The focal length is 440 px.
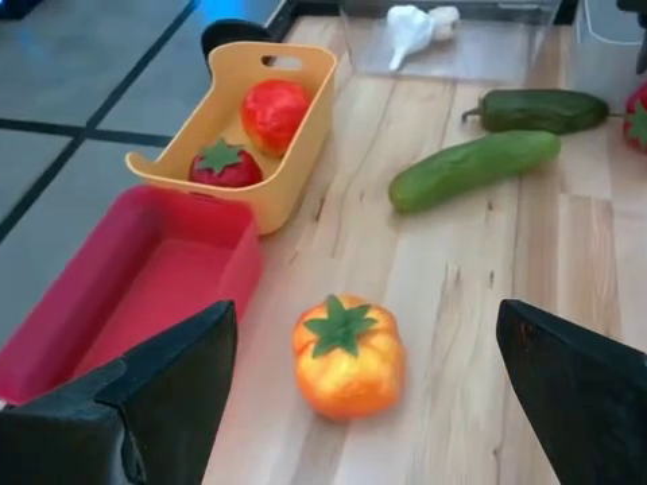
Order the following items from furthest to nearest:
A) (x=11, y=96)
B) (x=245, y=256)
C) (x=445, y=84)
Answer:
(x=11, y=96) > (x=445, y=84) > (x=245, y=256)

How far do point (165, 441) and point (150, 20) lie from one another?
2.99 metres

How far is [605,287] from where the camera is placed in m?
0.34

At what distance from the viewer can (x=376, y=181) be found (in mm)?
433

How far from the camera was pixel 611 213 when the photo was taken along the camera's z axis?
37.4cm

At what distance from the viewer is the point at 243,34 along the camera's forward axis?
0.57 m

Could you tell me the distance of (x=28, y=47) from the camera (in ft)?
8.35

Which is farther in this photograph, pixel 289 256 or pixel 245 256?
pixel 289 256

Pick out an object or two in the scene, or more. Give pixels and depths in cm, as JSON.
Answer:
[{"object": "orange pepper", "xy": [349, 356], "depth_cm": 26.0}]

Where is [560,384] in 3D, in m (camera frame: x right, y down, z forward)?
(0.045, 0.027, 0.081)

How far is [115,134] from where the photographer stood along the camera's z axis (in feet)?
6.34

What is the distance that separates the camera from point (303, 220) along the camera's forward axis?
1.361ft

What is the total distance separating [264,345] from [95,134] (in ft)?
6.44

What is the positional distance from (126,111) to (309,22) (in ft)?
5.52

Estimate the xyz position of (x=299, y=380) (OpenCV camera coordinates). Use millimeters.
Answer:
(-15, 87, 275)

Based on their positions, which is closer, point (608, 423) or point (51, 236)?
point (608, 423)

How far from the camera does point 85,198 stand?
5.599 feet

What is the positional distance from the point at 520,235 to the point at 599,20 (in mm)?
318
